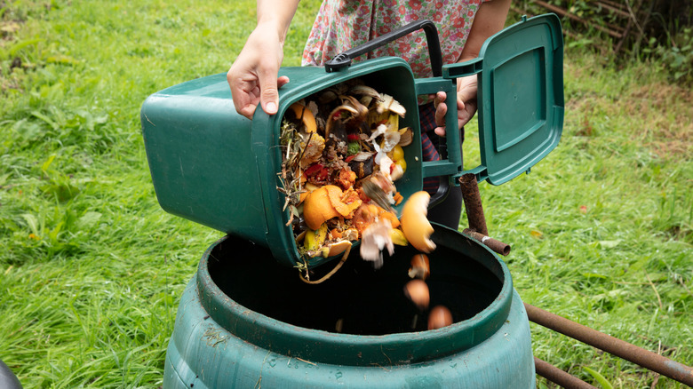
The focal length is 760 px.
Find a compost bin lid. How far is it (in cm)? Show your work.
Pixel: (518, 97)
Opposite edges: (504, 182), (530, 19)
Size in the image = sqrt((530 - 504)^2 + (182 - 19)^2) = 165 px
Actual size ≈ 26.5 cm
Distance = focal length * actual size / size in the image = 760 * 26.5 / 165 = 122.1 cm
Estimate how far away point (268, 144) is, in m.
0.893
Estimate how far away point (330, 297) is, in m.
1.284
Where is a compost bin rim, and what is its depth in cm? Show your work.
Pixel: (359, 343)
Opposite edges: (210, 316), (505, 319)
Size in the image = sqrt((505 - 210)^2 + (319 - 316)^2) = 295 px
Actual size ≈ 34.8 cm
Distance = focal length * actual size / size in the image = 760 * 34.8 / 295 = 89.7 cm
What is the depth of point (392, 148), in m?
1.130
